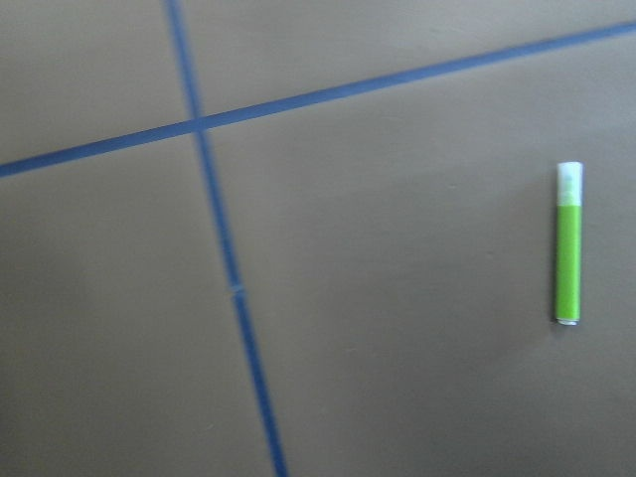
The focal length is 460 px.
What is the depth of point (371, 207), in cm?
37.7
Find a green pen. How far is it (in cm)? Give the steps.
Position in the image: (568, 242)
Edge pixels: (567, 324), (570, 162)
Apparent size = √((570 − 567)² + (324 − 162)²) = 162 px
True size ≈ 13.5 cm
Depth = focal length × true size ÷ apparent size = 460 × 13.5 ÷ 162 = 38.3 cm
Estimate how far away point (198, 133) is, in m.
0.369
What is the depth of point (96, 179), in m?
0.363
